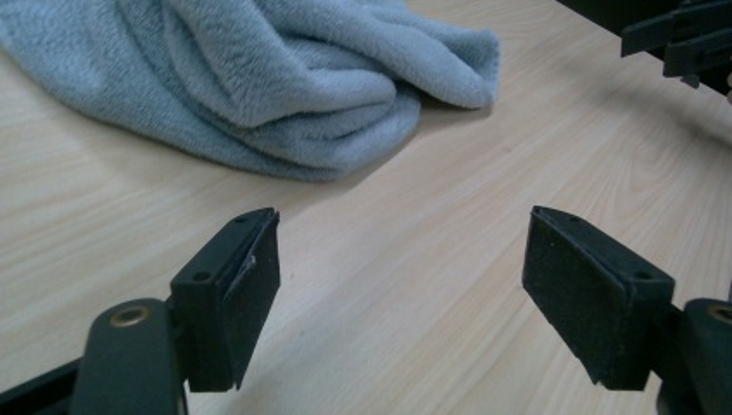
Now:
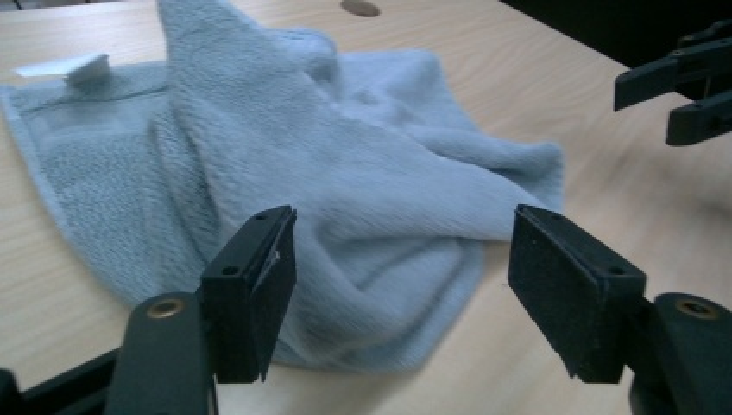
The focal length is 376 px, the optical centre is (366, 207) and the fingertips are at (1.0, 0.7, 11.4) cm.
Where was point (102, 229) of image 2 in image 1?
[45, 39]
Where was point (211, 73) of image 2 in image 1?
out of view
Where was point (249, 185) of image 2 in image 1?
out of view
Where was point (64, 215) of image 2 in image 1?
[5, 25]
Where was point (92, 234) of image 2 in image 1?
[34, 42]
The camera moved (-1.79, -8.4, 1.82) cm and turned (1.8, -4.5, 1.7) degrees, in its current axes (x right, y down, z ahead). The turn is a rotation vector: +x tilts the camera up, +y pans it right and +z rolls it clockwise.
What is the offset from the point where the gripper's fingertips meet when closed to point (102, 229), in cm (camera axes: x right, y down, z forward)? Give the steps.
Match in image 1: (45, 39)
Lens distortion: small
Corrected for the turn = (45, 39) rotated by (-1.8, 4.5, -1.7) degrees = (92, 71)
Disparity in y = 71 − 229 = -158 px
Pixels from centre = 71 − 207 = -136 px
Depth = (focal length × move down − pixels from centre × move ahead) ÷ disparity = (376 × (-8.4) − (-136) × 1.82) ÷ (-158) = (-3158.4 − (-247.52)) ÷ (-158) = -2910.88 ÷ (-158) = 18.4 cm
Right of the camera = (x − centre x) × depth ÷ focal length = (102 − 366) × 18.4 ÷ 376 = -12.9 cm
Down from the camera = (y − centre y) × depth ÷ focal length = (229 − 207) × 18.4 ÷ 376 = 1.1 cm
Offset = (right, down, depth) − fingertips = (-12.9, 1.1, 18.4) − (1.0, 0.7, 11.4) = (-13.9, 0.4, 7.0) cm
Is that point where the fingertips would close? no
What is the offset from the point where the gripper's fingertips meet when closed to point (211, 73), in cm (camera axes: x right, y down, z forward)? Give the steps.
Match in image 1: out of view, so can't triangulate
Depth ≈ 18.9 cm
Right of the camera = (x − centre x) × depth ÷ focal length = (211 − 366) × 18.9 ÷ 376 = -7.8 cm
Down from the camera = (y − centre y) × depth ÷ focal length = (73 − 207) × 18.9 ÷ 376 = -6.7 cm
Offset = (right, down, depth) − fingertips = (-7.8, -6.7, 18.9) − (1.0, 0.7, 11.4) = (-8.8, -7.4, 7.5) cm
Is that point where the fingertips would close? no
